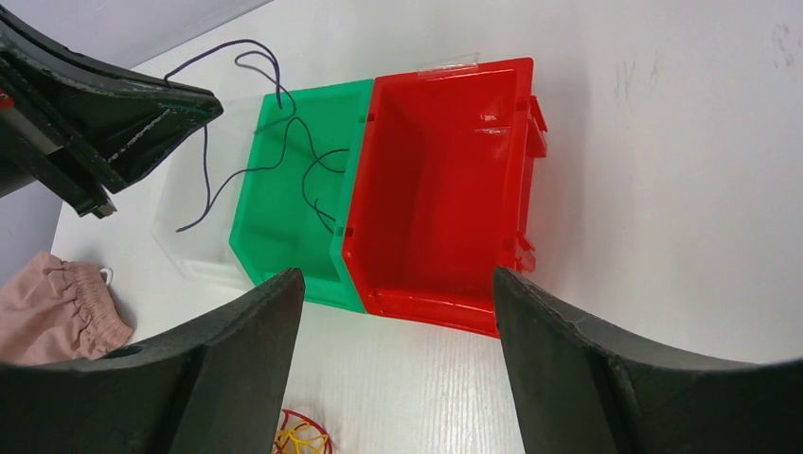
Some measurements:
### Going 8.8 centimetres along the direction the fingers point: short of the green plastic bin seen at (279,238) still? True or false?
true

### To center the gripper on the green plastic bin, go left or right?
left

